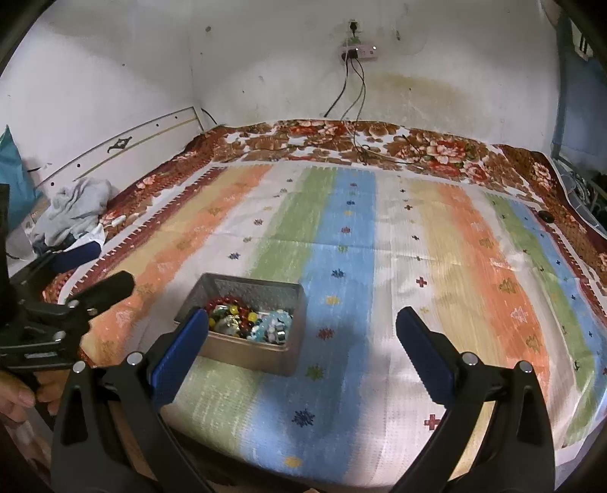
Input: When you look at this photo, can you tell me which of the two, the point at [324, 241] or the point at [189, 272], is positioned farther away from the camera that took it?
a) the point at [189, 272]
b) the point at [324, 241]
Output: b
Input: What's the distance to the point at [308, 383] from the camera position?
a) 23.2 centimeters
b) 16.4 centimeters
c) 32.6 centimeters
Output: a
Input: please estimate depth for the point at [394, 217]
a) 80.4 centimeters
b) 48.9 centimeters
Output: b
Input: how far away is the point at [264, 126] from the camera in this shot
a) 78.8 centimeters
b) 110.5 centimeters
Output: b
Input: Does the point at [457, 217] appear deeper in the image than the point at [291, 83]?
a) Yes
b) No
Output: b
